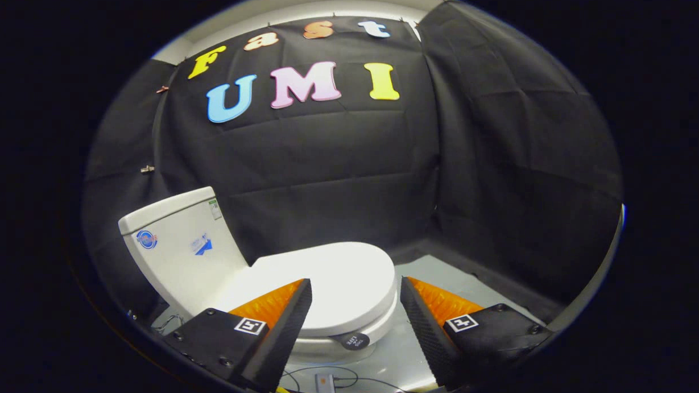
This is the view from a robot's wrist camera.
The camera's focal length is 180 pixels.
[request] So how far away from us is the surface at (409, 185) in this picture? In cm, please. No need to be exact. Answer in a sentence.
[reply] From the viewpoint of this photo, the surface at (409, 185) is 100 centimeters away.
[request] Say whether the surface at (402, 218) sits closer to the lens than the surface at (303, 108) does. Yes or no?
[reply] No
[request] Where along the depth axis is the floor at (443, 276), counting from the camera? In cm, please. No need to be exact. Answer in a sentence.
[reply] The camera's distance to the floor at (443, 276) comes out to 88 centimeters.
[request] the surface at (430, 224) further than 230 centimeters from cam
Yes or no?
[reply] No
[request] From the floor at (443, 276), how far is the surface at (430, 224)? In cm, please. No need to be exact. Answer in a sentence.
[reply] The segment joining the floor at (443, 276) and the surface at (430, 224) has a length of 40 centimeters.
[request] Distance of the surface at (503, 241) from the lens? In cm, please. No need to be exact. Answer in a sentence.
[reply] The depth at the surface at (503, 241) is 62 centimeters.
